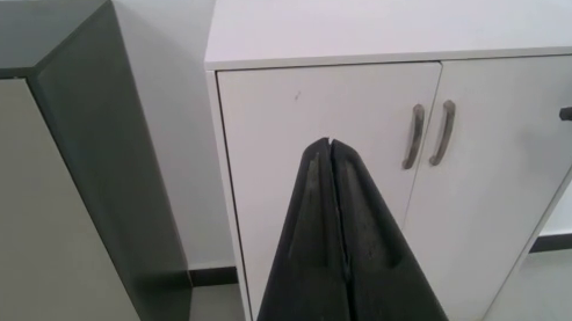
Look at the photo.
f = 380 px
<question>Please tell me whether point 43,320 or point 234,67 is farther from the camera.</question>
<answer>point 43,320</answer>
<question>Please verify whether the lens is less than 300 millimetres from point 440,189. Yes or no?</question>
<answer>no</answer>
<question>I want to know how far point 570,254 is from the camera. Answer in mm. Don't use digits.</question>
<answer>one thousand fifty-seven millimetres</answer>
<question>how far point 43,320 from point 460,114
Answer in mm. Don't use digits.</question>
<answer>seven hundred thirty-one millimetres</answer>
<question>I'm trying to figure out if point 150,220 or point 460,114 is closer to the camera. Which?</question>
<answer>point 460,114</answer>
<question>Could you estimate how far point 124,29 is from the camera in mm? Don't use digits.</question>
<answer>six hundred forty-three millimetres</answer>
